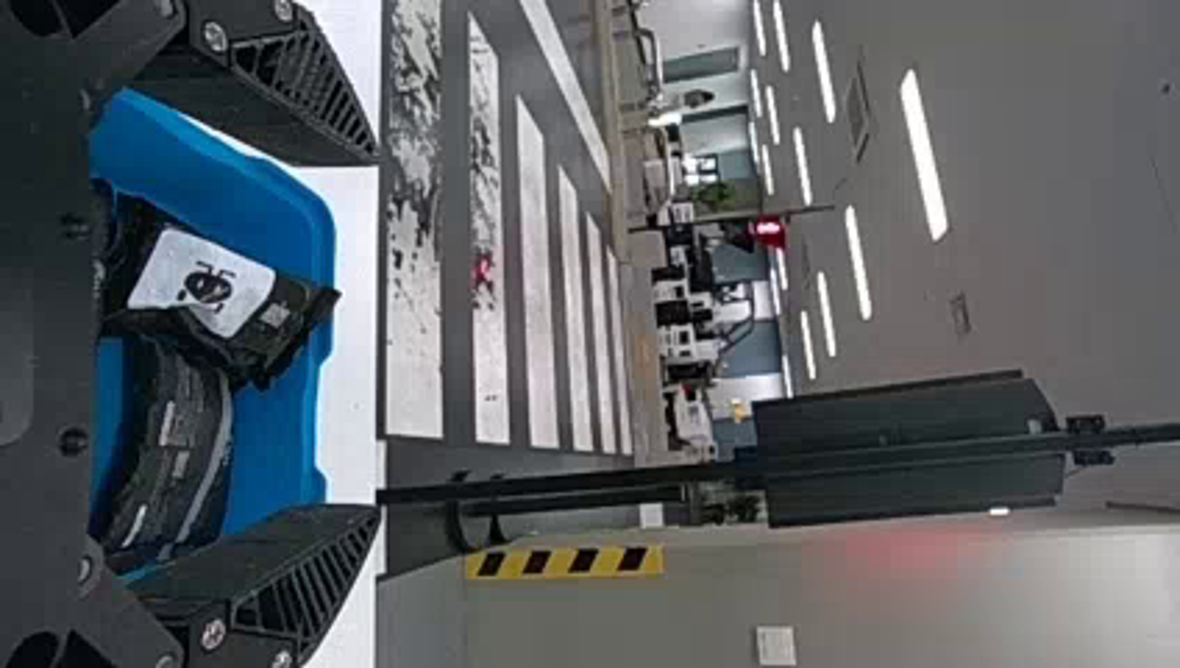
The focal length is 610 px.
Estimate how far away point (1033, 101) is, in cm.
285.2
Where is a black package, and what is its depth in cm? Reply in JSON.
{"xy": [162, 502], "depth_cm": 33.9}
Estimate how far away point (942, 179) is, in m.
4.08
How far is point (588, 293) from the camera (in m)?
5.18
